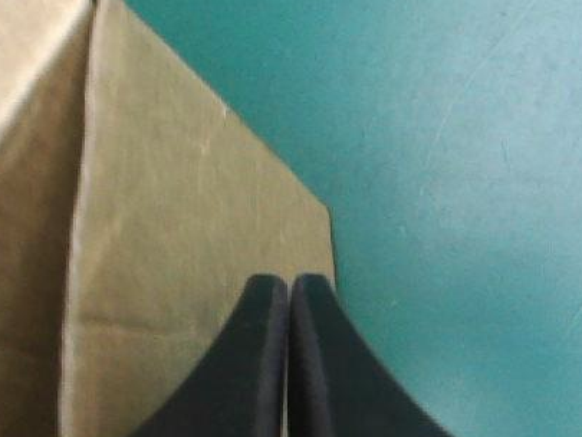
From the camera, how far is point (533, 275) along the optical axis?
0.840 ft

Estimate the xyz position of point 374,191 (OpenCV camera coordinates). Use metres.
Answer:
(0.032, -0.010, 0.274)

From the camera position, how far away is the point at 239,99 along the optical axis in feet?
0.960

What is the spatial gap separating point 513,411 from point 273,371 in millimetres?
188

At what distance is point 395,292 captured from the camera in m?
0.270

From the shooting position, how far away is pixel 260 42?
0.956 ft

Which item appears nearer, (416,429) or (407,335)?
(416,429)

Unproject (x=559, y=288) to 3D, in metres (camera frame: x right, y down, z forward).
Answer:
(0.093, 0.024, 0.253)

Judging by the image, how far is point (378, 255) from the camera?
10.73 inches

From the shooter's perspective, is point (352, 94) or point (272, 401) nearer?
point (272, 401)

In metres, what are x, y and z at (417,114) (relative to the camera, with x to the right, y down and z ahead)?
(0.049, -0.040, 0.271)

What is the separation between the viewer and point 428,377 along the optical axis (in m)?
0.265

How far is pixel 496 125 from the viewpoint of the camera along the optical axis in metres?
0.262

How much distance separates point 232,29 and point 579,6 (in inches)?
5.37

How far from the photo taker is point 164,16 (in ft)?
1.001

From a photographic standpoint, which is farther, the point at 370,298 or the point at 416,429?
the point at 370,298

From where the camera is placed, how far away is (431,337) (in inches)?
10.45

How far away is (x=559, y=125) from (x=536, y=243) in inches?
1.69

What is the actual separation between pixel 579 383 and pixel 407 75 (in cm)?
12.4

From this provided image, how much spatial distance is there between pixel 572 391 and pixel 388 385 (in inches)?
7.34

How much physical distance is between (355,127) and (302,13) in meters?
0.054
